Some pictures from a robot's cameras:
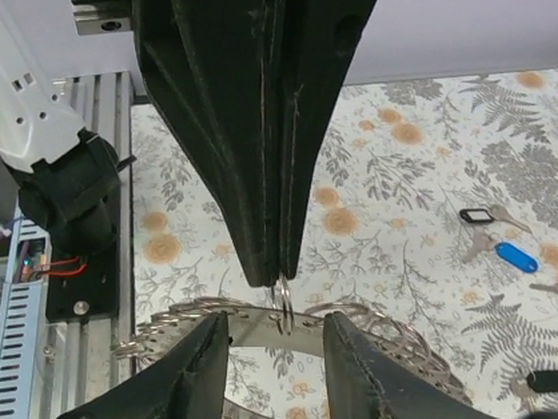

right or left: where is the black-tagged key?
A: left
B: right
B
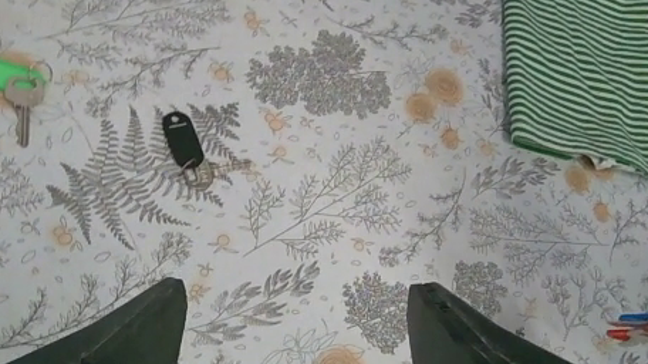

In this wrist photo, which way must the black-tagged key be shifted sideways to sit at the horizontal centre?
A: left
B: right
B
